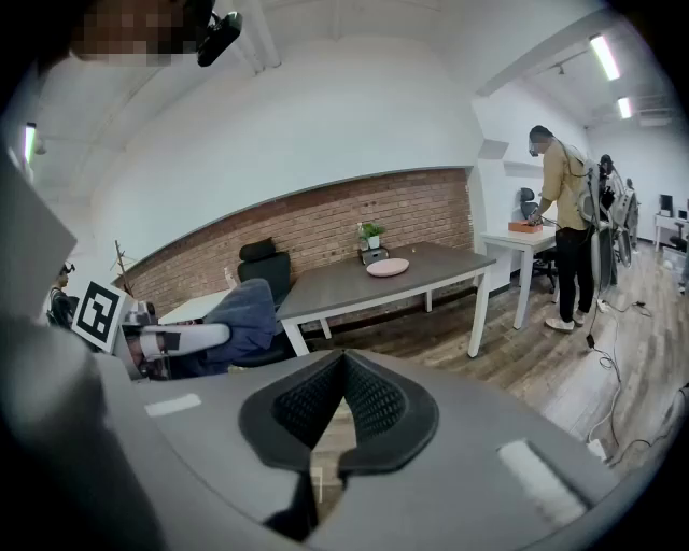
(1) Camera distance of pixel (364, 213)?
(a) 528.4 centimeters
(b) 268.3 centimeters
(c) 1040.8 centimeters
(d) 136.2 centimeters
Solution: (d)
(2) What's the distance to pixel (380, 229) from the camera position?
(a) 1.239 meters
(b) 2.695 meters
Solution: (a)
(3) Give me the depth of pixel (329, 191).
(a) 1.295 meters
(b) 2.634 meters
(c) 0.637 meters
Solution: (a)
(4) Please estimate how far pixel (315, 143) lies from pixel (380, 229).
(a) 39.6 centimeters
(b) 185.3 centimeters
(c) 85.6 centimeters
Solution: (c)
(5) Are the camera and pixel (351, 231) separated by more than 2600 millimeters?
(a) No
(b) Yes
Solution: (a)
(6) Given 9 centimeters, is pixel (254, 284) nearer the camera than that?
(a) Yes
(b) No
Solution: (b)
